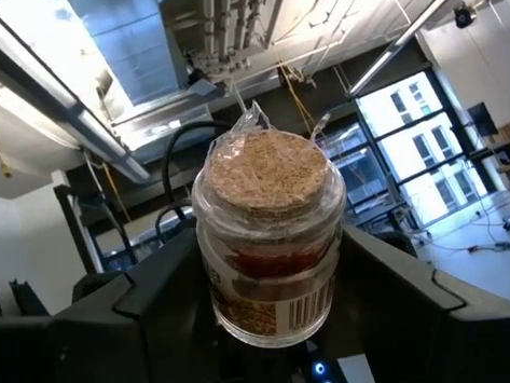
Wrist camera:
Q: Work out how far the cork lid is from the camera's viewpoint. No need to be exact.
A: Relative to the camera, the cork lid sits at a depth of 0.08 m.
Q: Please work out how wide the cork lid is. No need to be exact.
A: The true width of the cork lid is 0.03 m.
